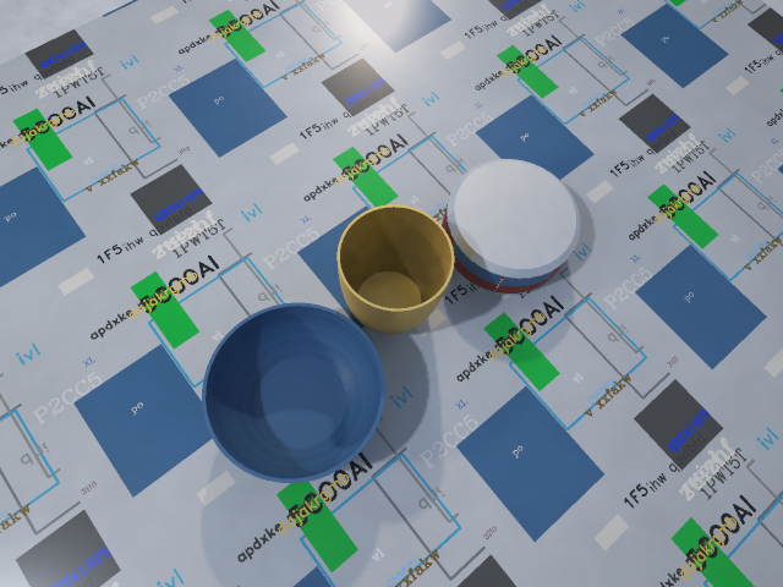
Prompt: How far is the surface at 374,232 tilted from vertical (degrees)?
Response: 4

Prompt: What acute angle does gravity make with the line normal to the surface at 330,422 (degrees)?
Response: 1

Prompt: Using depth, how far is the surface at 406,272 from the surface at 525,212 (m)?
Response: 0.083

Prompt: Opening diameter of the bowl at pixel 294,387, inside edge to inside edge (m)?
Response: 0.092

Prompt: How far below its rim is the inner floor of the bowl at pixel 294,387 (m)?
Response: 0.036

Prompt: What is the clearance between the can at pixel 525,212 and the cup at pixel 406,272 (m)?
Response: 0.019

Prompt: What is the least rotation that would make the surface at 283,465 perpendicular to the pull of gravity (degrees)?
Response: 53

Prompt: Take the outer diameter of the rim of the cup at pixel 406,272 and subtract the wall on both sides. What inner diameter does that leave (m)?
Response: 0.059

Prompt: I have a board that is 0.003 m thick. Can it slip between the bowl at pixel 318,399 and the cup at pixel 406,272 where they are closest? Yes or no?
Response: Yes.

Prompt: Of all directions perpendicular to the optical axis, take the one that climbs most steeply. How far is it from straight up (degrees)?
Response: 68

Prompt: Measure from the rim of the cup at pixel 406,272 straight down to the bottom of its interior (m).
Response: 0.068

